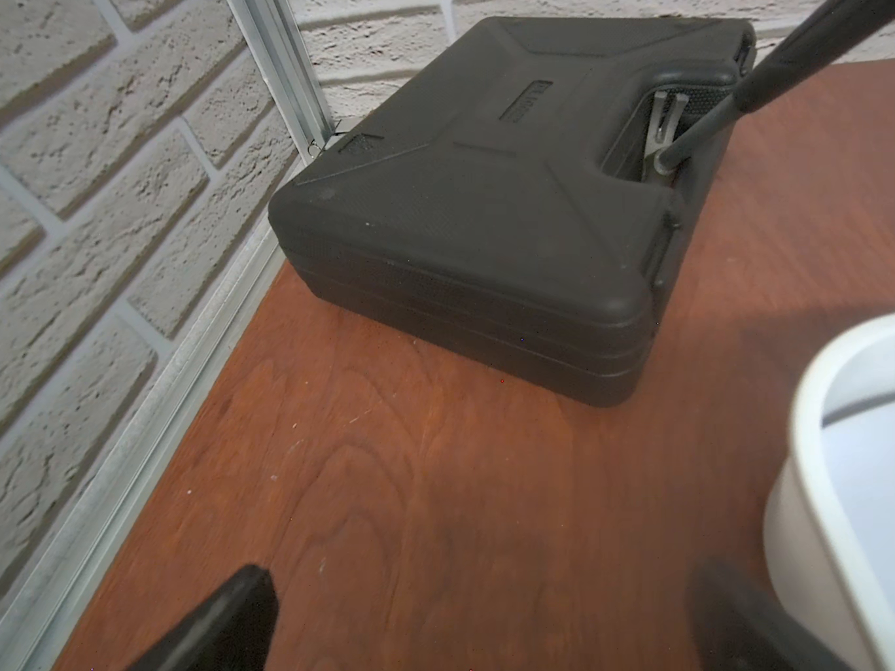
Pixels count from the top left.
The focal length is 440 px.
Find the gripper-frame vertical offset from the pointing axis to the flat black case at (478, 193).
5.1cm up

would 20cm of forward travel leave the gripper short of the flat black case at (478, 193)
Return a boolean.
false

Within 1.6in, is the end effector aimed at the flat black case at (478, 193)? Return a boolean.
false

